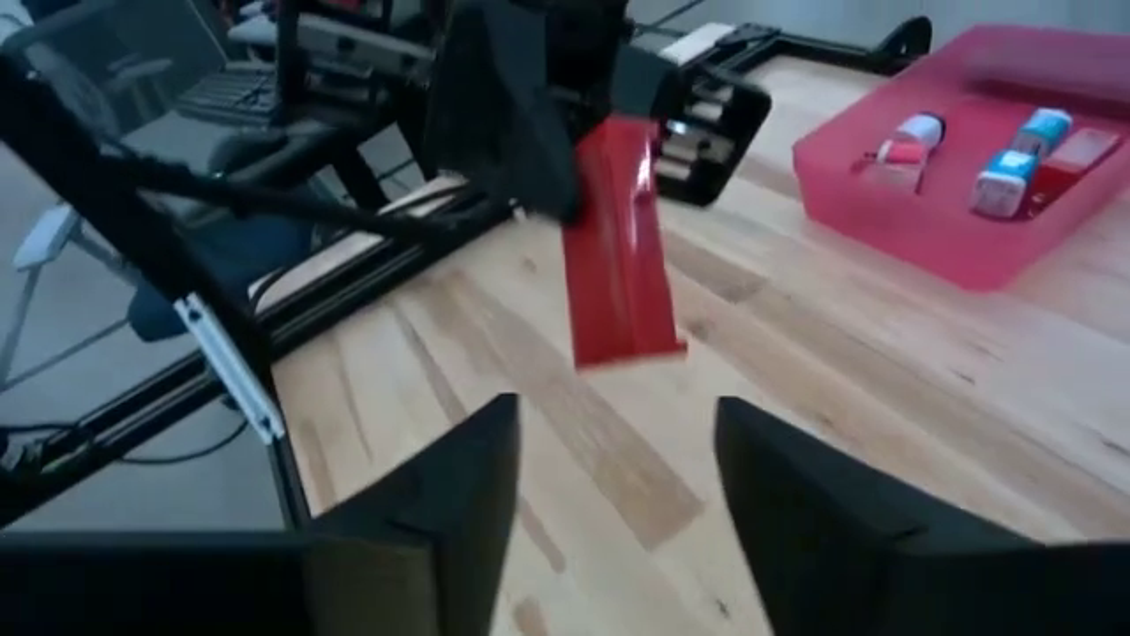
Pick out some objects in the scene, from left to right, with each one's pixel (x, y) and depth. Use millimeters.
- red packet: [618, 292]; 143 mm
- pink plastic bin: [986, 82]; 552 mm
- red packet: [1084, 149]; 410 mm

